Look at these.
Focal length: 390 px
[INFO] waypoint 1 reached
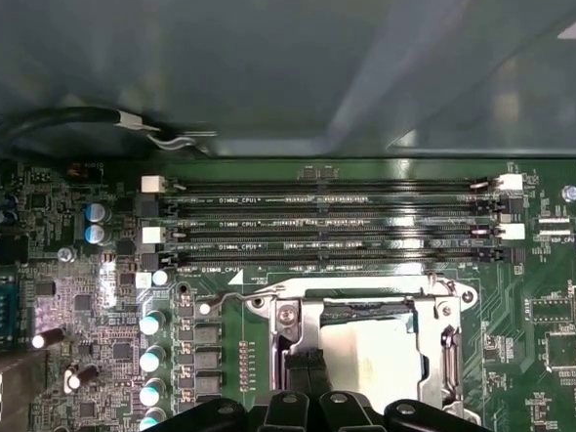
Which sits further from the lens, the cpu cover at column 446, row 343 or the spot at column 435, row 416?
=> The cpu cover at column 446, row 343
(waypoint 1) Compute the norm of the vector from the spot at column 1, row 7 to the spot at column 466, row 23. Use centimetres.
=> 8.5 centimetres
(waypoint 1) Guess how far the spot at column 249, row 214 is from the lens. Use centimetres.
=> 16.9 centimetres
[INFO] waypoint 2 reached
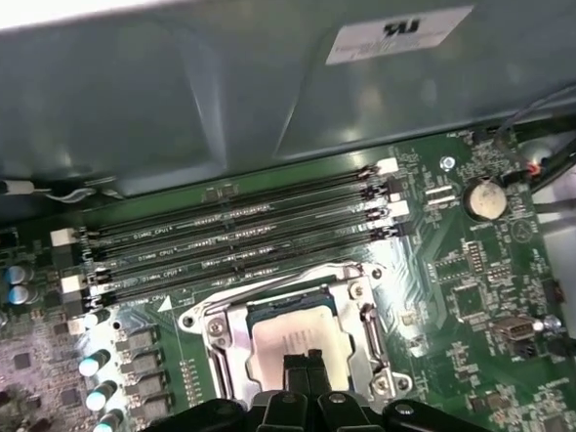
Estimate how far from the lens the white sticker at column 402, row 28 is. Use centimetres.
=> 8.3 centimetres
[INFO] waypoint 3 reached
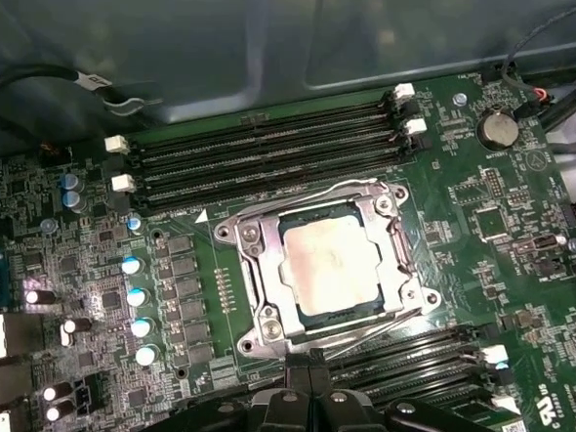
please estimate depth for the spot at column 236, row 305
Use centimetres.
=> 18.5 centimetres
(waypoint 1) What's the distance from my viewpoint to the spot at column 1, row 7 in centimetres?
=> 6.9 centimetres
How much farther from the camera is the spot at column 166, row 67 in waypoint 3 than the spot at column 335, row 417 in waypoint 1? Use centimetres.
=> 6.5 centimetres
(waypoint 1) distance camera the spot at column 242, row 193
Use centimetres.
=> 16.9 centimetres
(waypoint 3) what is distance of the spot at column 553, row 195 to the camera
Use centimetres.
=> 21.5 centimetres
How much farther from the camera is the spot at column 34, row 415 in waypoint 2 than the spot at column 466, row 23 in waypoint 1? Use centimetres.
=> 9.6 centimetres
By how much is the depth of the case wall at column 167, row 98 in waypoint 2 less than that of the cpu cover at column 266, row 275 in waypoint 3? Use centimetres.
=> 9.3 centimetres
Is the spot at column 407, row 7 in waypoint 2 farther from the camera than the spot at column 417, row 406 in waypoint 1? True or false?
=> False
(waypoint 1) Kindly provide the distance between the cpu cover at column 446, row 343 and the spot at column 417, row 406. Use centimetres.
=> 6.8 centimetres
